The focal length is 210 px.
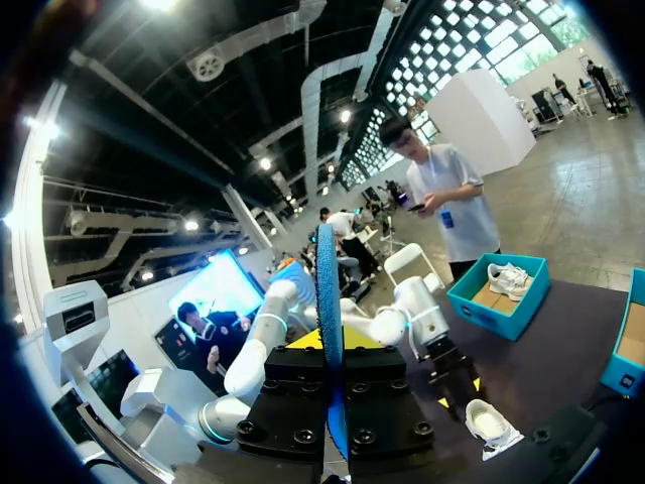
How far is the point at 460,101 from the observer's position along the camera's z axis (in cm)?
369.3

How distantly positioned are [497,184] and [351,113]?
195.15 inches

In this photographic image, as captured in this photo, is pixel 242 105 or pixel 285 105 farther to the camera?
pixel 285 105

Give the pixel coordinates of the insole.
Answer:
[329,303]

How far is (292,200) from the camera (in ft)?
23.375

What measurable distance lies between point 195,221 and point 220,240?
1372mm

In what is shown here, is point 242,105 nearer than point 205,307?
No

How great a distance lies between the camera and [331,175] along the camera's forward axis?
286.45 inches

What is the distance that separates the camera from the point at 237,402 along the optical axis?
350 millimetres

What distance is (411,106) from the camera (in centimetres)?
540.3

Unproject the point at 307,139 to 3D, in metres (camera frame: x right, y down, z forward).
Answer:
(-0.885, -3.309, 5.858)

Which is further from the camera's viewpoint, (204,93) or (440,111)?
(440,111)

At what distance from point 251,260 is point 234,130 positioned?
3.496 metres

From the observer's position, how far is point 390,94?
569.5 centimetres

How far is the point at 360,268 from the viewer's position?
13.968ft

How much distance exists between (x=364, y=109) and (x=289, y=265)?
6081 mm

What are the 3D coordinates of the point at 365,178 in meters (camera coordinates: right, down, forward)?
(1.018, -2.460, 7.266)

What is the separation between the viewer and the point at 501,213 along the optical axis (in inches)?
107.09
